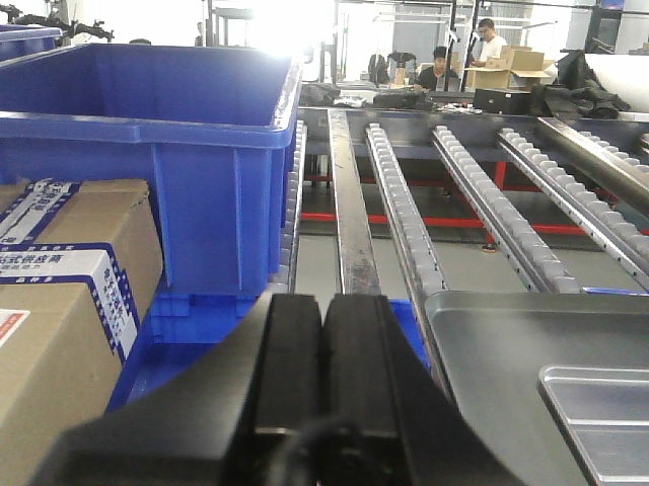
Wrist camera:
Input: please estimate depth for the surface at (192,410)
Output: ~7.1 cm
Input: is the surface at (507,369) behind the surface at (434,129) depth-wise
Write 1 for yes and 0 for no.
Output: 0
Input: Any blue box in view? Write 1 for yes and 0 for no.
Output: 1
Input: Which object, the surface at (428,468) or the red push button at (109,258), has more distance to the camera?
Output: red push button not visible
